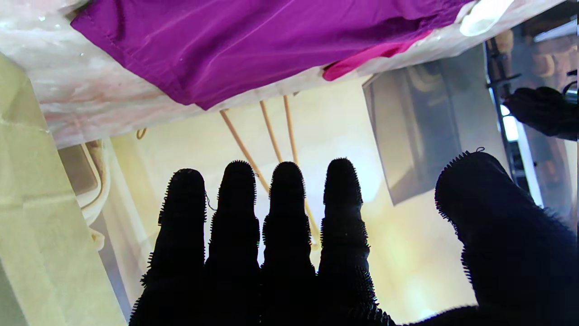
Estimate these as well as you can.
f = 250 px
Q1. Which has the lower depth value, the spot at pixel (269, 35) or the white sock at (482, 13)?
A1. spot at pixel (269, 35)

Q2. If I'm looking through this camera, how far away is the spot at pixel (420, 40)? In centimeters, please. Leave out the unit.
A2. 49.7

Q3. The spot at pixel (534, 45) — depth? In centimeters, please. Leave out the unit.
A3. 135.3

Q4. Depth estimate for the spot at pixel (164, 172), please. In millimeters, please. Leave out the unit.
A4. 504

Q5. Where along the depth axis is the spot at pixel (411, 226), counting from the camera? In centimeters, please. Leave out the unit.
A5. 76.1

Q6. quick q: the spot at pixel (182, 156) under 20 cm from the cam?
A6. no

